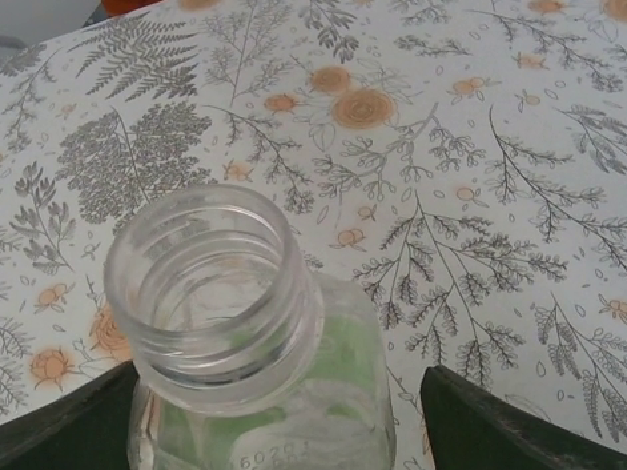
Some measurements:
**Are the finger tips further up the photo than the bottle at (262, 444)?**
Yes.

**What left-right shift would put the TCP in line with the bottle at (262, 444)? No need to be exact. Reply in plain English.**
Around 3 millimetres left.

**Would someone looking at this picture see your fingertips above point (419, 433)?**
Yes.

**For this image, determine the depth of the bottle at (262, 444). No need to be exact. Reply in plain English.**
Roughly 99 millimetres.

